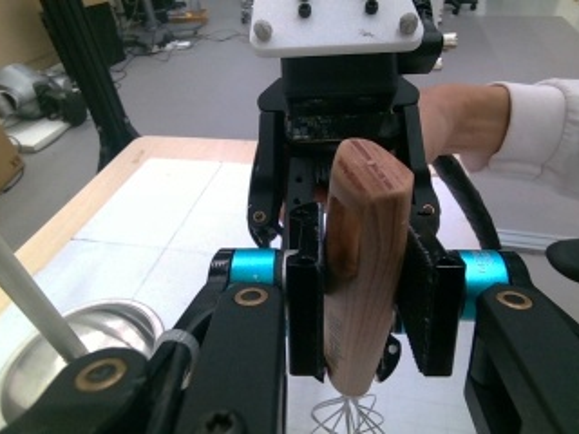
In this picture, how far from the camera is the spot at pixel 498,28?
308 cm
The spot at pixel 17,183 vs the spot at pixel 351,96: is the first one farther from the camera? Answer yes or no.
Yes
Find the depth of the spot at pixel 496,58.
258 cm
What distance is the spot at pixel 315,322 from the camera at?
8 cm
